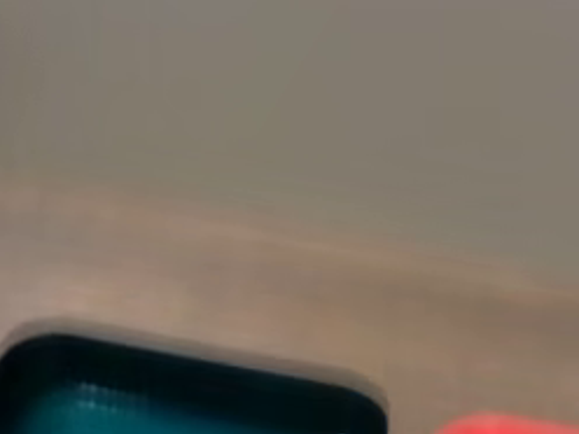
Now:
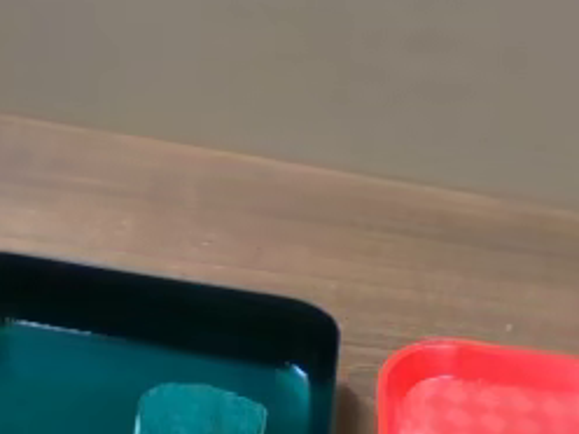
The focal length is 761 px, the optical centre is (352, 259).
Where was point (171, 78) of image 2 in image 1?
[223, 156]
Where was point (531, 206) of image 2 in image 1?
[573, 283]
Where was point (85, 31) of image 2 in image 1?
[143, 112]
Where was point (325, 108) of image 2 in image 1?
[371, 185]
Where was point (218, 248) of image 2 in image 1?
[266, 324]
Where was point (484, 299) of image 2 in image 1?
[528, 379]
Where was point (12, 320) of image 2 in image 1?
[71, 396]
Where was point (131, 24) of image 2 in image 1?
[187, 105]
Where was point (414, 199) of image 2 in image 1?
[457, 275]
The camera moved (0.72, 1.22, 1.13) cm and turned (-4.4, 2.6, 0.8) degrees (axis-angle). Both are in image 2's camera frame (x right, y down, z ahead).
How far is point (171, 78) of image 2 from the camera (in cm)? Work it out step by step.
Same point in image 1: (223, 156)
Lens distortion: small
Corrected for the turn = (223, 156) rotated by (4.4, -2.6, -0.8) degrees = (183, 97)
Disparity in y = 97 - 78 = 19 px
Pixels from centre = 97 - 259 = -162 px
Depth = (focal length * move down - pixels from centre * move ahead) / disparity = (761 * 1.22 - (-162) * 1.13) / 19 = (928.42 - (-183.06)) / 19 = 1111.48 / 19 = 58.5 cm
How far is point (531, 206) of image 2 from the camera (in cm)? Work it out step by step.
Same point in image 1: (573, 283)
Lens distortion: small
Corrected for the turn = (573, 283) rotated by (4.4, -2.6, -0.8) degrees = (536, 222)
Disparity in y = 222 - 206 = 16 px
Pixels from centre = 222 - 259 = -37 px
Depth = (focal length * move down - pixels from centre * move ahead) / disparity = (761 * 1.22 - (-37) * 1.13) / 16 = (928.42 - (-41.81)) / 16 = 970.23 / 16 = 60.6 cm
